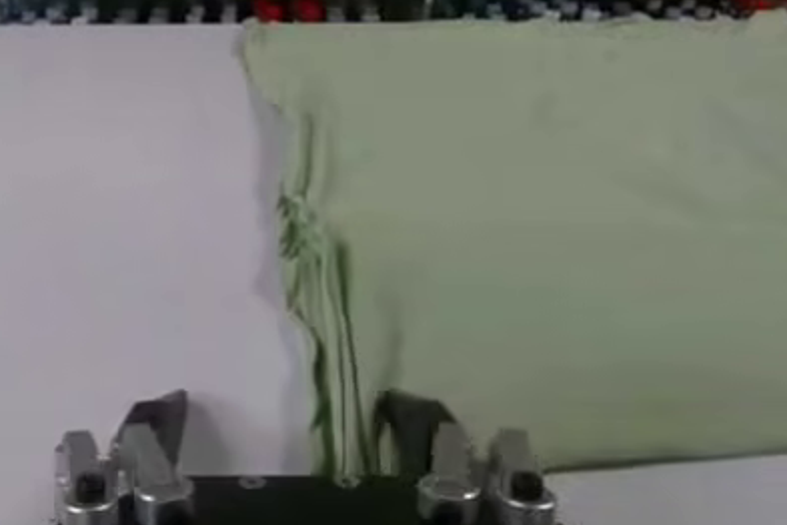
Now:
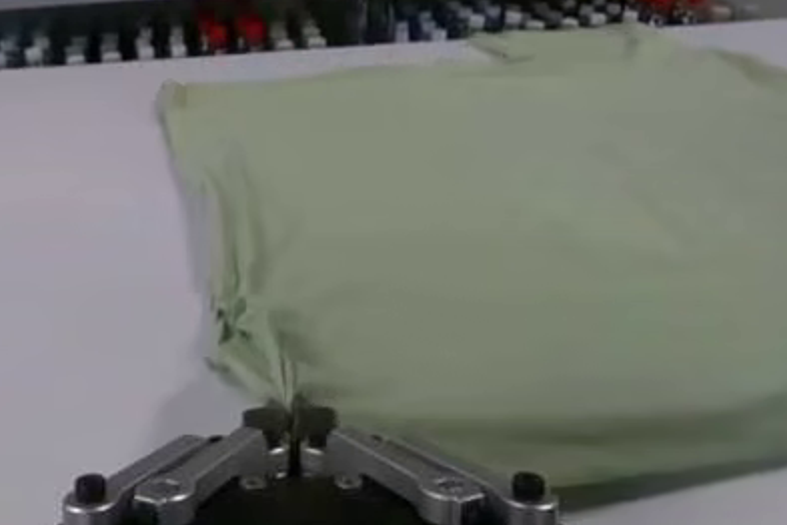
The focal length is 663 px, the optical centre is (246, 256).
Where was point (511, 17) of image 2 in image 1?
[589, 14]
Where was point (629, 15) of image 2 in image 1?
[722, 18]
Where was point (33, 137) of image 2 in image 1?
[57, 99]
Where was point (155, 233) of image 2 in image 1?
[181, 214]
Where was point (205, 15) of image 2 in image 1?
out of view
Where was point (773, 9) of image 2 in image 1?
out of view
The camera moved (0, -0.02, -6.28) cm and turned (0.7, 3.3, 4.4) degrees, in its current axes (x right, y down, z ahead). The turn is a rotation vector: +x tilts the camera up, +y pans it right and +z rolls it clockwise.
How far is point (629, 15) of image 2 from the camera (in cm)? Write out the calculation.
In image 1: (722, 18)
Lens distortion: small
Corrected for the turn = (722, 18) rotated by (-0.7, -3.3, -4.4) degrees = (646, 3)
Disparity in x = 646 - 629 = 17 px
Pixels from centre = 646 - 246 = 400 px
Depth = (focal length × move right - pixels from centre × move ahead) / disparity = (663 × 0 - 400 × (-6.28)) / 17 = (0 - (-2512)) / 17 = 2512 / 17 = 147.8 cm
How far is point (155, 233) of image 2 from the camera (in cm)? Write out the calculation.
In image 1: (181, 214)
Lens distortion: small
Corrected for the turn = (181, 214) rotated by (-0.7, -3.3, -4.4) degrees = (140, 228)
Disparity in x = 140 - 155 = -15 px
Pixels from centre = 140 - 246 = -106 px
Depth = (focal length × move right - pixels from centre × move ahead) / disparity = (663 × 0 - (-106) × (-6.28)) / (-15) = (0 - 665.68) / (-15) = -665.68 / (-15) = 44.4 cm
